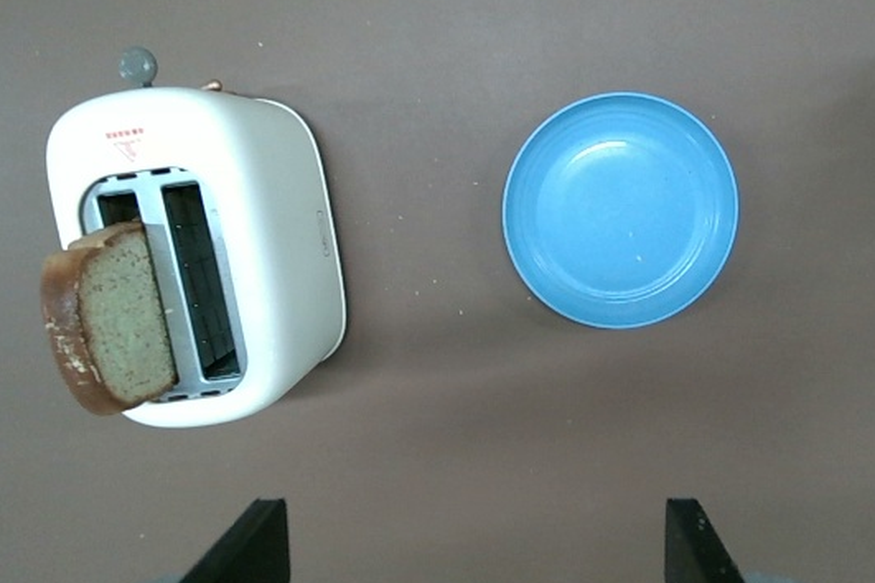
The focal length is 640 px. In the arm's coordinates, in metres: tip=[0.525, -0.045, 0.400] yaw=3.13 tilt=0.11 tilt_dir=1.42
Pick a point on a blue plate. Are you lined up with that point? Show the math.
Blue plate: pixel (622, 188)
Spot straight below the gripper: (514, 256)
Error right in the picture ≈ 0.093 m
Error up in the picture ≈ 0.053 m
Picture right, in the arm's axes = (cos(yaw), sin(yaw)) = (cos(3.13), sin(3.13)) = (-1.000, 0.012)
Picture up, in the arm's axes = (-sin(yaw), cos(yaw)) = (-0.012, -1.000)
Move = error right × picture right + error up × picture up = 0.093 × (-1.000, 0.012) + 0.053 × (-0.012, -1.000) = (-0.094, -0.052) m
Target = tip + move = (0.525, -0.045) + (-0.094, -0.052) = (0.431, -0.097) m
Length of the move = √((-0.094)² + (-0.052)²) = 0.107 m
Lined up (within 0.02 m)? 0.107 ≥ 0.02, so no
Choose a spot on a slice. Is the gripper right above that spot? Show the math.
Slice: pixel (102, 305)
Spot straight below the gripper: (514, 256)
Error right in the picture ≈ -0.227 m
Error up in the picture ≈ 0.009 m (measured in the arm's xy plane; from this camera angle, the point appears below the landing spot)
Picture right, in the arm's axes = (cos(yaw), sin(yaw)) = (cos(3.13), sin(3.13)) = (-1.000, 0.012)
Picture up, in the arm's axes = (-sin(yaw), cos(yaw)) = (-0.012, -1.000)
Move = error right × picture right + error up × picture up = -0.227 × (-1.000, 0.012) + 0.009 × (-0.012, -1.000) = (0.227, -0.012) m
Target = tip + move = (0.525, -0.045) + (0.227, -0.012) = (0.752, -0.057) m
Length of the move = √(0.227² + (-0.012)²) = 0.227 m
Lined up (within 0.02 m)? 0.227 ≥ 0.02, so no
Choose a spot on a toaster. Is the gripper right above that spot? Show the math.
Toaster: pixel (219, 172)
Spot straight below the gripper: (514, 256)
Error right in the picture ≈ -0.179 m
Error up in the picture ≈ 0.080 m
Picture right, in the arm's axes = (cos(yaw), sin(yaw)) = (cos(3.13), sin(3.13)) = (-1.000, 0.012)
Picture up, in the arm's axes = (-sin(yaw), cos(yaw)) = (-0.012, -1.000)
Move = error right × picture right + error up × picture up = -0.179 × (-1.000, 0.012) + 0.080 × (-0.012, -1.000) = (0.178, -0.082) m
Target = tip + move = (0.525, -0.045) + (0.178, -0.082) = (0.703, -0.127) m
Length of the move = √(0.178² + (-0.082)²) = 0.196 m
Lined up (within 0.02 m)? 0.196 ≥ 0.02, so no
